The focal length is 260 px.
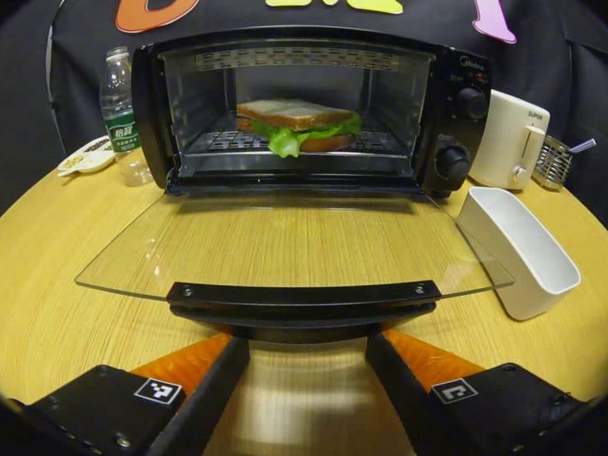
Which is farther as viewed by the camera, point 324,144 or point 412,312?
point 324,144

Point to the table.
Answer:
(39,281)

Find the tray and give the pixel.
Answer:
(520,249)

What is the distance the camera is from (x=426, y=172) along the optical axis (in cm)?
23.3

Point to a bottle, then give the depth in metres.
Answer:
(118, 115), 0.219 metres

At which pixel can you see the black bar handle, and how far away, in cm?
(304, 294), 10.4 cm

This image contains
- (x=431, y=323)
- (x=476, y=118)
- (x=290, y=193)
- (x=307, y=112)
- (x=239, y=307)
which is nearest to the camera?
(x=239, y=307)

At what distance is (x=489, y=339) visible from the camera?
13.3cm

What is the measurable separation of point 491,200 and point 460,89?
13.7cm

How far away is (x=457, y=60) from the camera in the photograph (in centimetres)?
14.9

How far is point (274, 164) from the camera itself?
0.24 meters

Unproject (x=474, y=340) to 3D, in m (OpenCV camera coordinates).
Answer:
(0.118, 0.090, 0.135)

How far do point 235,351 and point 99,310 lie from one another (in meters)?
0.13

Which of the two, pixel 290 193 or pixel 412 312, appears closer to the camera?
pixel 412 312

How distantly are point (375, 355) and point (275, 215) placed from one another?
16.9 cm

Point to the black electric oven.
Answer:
[453,110]

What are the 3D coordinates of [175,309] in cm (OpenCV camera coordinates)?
(-6.0, 4.4, 10.5)

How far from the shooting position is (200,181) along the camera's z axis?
0.24 meters

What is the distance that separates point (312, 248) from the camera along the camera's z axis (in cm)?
21.2

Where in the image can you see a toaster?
[510, 138]

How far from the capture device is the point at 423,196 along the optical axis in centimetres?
27.4

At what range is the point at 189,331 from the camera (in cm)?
14.8

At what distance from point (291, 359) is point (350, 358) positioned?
0.04 metres
